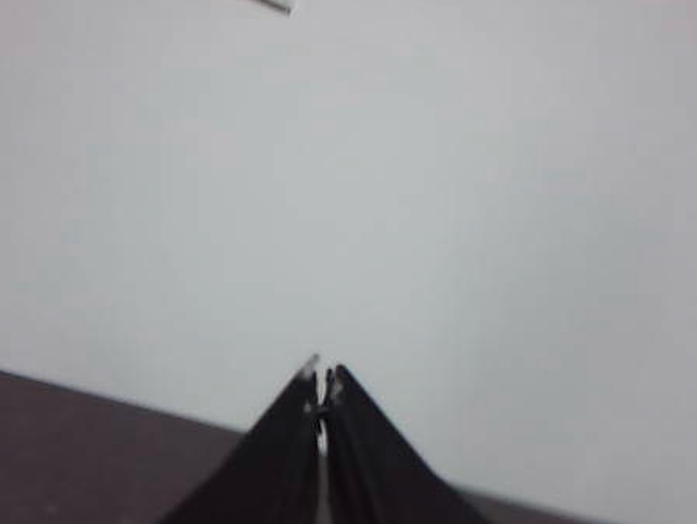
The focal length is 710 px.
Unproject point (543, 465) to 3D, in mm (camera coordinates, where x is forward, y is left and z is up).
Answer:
(949, -251, -262)

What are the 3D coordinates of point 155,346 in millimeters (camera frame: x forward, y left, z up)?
(791, 215, -94)

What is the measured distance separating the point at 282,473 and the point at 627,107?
0.857 metres

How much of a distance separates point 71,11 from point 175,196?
0.211 metres

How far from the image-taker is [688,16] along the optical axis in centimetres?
83.7

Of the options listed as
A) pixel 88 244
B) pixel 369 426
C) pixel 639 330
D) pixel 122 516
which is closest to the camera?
pixel 369 426

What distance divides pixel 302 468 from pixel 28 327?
0.740 meters

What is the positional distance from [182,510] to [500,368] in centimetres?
84.4

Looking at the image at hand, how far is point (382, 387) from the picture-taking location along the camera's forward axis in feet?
2.834

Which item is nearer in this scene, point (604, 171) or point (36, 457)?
point (36, 457)

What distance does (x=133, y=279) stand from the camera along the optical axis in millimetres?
764

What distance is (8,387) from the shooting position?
73.0cm

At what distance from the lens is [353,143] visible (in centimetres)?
78.6

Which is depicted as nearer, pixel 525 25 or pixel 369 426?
pixel 369 426

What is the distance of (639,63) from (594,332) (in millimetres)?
331

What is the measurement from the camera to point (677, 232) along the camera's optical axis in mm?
904

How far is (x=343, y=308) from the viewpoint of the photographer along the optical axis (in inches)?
32.52

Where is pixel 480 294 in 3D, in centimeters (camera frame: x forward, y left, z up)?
(86.3, -15.8, -3.9)

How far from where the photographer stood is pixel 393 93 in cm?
78.3

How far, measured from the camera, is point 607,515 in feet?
3.260

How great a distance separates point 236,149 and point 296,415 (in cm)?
68.0

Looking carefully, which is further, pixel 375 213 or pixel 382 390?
pixel 382 390

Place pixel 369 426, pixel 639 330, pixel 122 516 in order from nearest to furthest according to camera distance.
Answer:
pixel 369 426 → pixel 122 516 → pixel 639 330
